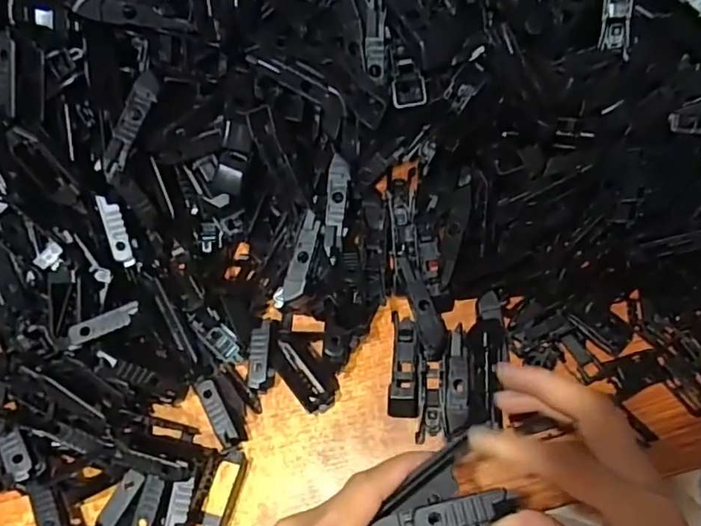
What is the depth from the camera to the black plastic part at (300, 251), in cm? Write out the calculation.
Edge pixels: (311, 210), (286, 305)
Physical size across the view ≈ 6.0 cm
Size in the image = sqrt((311 - 286)^2 + (305 - 210)^2) = 98 px
Focal length ≈ 570 px
Depth = focal length * physical size / size in the image = 570 * 6.0 / 98 = 34.9 cm
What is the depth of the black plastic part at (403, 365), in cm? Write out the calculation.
Edge pixels: (404, 318), (402, 418)
Physical size across the view ≈ 6.4 cm
Size in the image = sqrt((404 - 402)^2 + (418 - 318)^2) = 100 px
Depth = focal length * physical size / size in the image = 570 * 6.4 / 100 = 36.5 cm
